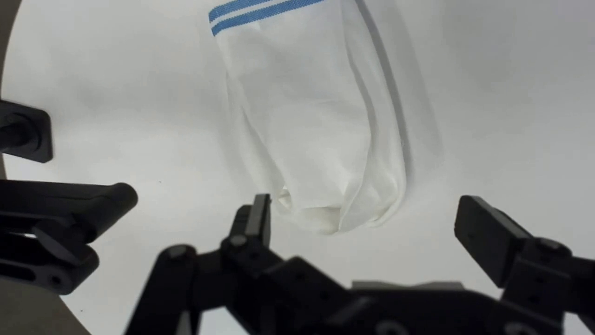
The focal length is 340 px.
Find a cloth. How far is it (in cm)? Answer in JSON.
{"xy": [314, 127], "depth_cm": 34.0}
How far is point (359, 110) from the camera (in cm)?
33.1
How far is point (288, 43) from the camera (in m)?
0.34
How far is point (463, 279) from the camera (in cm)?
46.3
